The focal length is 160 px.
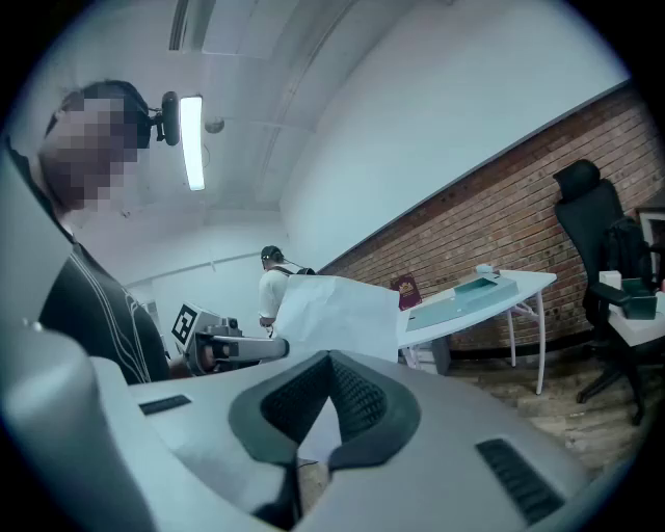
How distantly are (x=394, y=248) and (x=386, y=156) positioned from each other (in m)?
0.848

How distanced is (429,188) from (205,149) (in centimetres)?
245.9

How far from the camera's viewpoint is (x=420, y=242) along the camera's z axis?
1.251m

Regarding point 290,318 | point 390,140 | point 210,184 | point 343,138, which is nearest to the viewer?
point 290,318

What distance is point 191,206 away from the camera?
6.564 ft

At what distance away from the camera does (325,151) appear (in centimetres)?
164.9

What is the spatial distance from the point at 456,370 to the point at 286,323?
5.041 ft

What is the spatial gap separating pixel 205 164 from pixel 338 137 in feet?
5.823

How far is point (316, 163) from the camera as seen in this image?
6.026 ft

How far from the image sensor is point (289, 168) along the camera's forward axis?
223.8cm

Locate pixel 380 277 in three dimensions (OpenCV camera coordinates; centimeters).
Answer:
(51.8, 12.3, 166.3)

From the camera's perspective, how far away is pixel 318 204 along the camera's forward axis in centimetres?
200.2

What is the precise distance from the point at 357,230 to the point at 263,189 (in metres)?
1.964

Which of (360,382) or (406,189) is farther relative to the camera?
(406,189)

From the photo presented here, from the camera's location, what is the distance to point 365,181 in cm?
137.1

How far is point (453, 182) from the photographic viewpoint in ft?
2.777

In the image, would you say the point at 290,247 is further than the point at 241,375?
Yes

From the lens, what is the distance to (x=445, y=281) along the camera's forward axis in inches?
44.68

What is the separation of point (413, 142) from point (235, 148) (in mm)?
2041

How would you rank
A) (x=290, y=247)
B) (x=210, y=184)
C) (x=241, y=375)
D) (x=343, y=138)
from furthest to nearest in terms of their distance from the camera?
(x=290, y=247) → (x=210, y=184) → (x=343, y=138) → (x=241, y=375)

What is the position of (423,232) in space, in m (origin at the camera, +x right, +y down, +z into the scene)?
(0.765, -0.293, 1.209)

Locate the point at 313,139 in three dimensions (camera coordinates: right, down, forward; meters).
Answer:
(-0.266, -1.700, 1.756)

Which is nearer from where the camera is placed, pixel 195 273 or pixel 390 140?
pixel 390 140
